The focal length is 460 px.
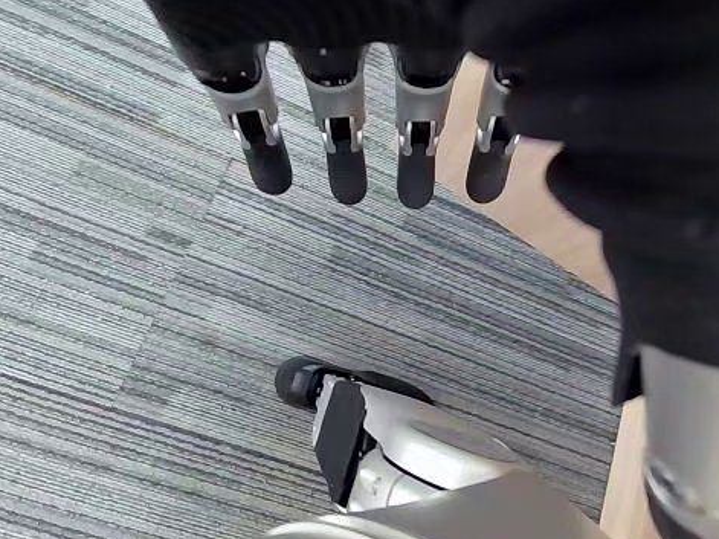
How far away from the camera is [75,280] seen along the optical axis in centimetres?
52.6

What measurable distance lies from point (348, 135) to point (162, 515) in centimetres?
47.4

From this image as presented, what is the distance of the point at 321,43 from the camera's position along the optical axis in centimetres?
7.3

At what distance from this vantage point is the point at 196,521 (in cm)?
48.8

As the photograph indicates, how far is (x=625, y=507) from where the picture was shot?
0.527 metres

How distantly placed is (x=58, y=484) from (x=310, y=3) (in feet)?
1.851

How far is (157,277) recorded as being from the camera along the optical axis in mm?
538

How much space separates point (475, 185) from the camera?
0.502 ft

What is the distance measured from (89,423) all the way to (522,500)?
0.487 m

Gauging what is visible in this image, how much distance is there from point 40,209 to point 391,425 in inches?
18.94

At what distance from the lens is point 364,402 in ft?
0.914

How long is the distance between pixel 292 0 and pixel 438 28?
20 millimetres

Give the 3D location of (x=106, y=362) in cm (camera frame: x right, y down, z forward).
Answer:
(-26.4, 9.8, 51.2)

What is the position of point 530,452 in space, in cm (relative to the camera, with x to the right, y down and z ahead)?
(21.4, 22.8, 55.8)

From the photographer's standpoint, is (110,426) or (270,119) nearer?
(270,119)

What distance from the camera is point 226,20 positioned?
69mm

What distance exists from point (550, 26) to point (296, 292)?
1.721 ft

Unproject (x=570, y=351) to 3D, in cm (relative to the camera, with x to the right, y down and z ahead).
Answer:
(28.1, 11.0, 59.3)

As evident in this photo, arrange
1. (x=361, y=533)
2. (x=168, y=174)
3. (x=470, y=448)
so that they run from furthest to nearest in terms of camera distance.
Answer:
(x=168, y=174) → (x=470, y=448) → (x=361, y=533)

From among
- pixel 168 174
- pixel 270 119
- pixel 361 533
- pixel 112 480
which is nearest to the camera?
pixel 361 533

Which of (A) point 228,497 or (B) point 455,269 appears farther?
(B) point 455,269

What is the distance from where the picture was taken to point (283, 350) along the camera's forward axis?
53.9cm

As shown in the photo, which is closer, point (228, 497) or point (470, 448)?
point (470, 448)
